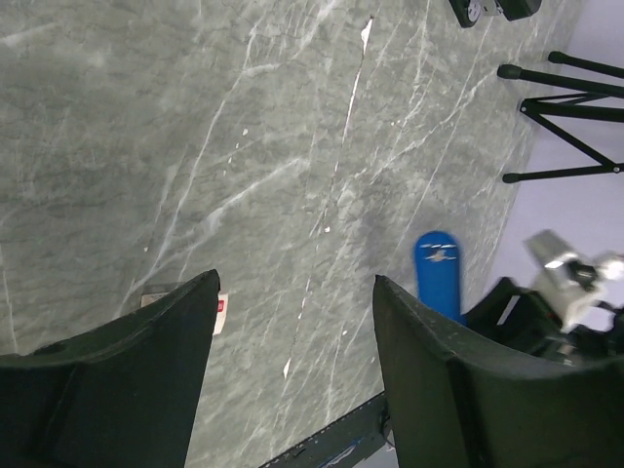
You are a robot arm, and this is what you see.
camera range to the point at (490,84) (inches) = 20
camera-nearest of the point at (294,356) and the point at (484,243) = point at (294,356)
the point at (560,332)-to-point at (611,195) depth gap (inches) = 15
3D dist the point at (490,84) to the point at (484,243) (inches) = 12
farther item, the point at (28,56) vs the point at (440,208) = point at (440,208)
